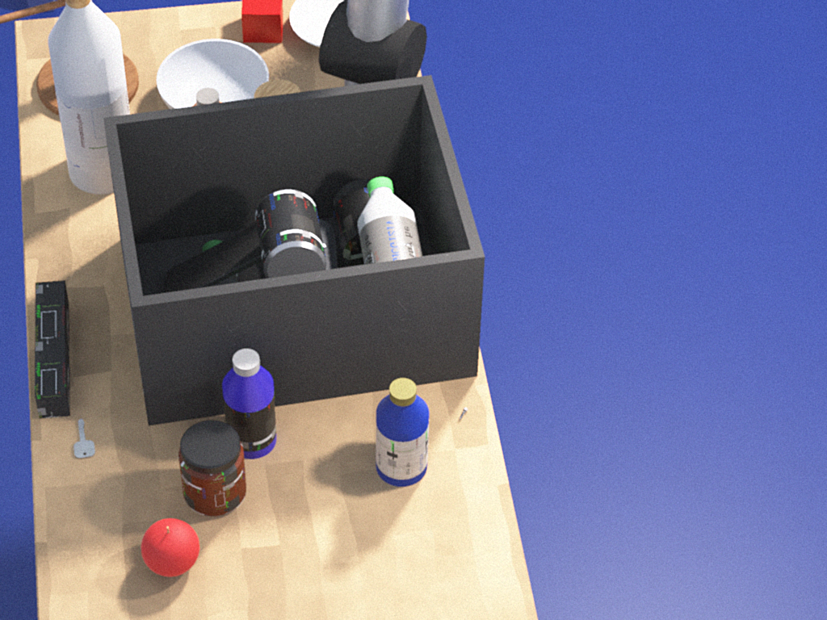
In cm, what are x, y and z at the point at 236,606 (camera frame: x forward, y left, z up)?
(234.6, 19.7, -33.0)

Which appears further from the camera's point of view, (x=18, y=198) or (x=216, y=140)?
(x=18, y=198)

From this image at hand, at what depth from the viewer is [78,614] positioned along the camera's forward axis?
2.336 metres

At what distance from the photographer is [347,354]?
97.46 inches

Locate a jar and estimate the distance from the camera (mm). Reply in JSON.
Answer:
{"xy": [212, 468], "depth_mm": 2349}

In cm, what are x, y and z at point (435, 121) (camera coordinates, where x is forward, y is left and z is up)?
(252.6, -2.7, 22.6)

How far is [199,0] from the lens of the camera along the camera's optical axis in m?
4.358

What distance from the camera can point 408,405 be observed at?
2.363 metres

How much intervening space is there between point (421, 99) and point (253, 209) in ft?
0.868

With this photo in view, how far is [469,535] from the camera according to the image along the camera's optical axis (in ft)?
7.909

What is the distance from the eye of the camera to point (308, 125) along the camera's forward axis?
2.582 meters

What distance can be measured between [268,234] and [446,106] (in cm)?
174.2

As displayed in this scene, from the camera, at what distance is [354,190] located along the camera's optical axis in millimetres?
2603

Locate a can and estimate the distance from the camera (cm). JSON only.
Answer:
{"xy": [289, 234], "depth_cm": 245.3}

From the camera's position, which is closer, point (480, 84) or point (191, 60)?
point (191, 60)

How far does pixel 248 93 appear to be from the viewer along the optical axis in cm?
285.2

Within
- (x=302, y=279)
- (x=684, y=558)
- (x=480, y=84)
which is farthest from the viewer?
(x=480, y=84)

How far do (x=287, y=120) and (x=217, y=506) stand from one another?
19.24 inches

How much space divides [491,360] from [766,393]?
48.9 centimetres
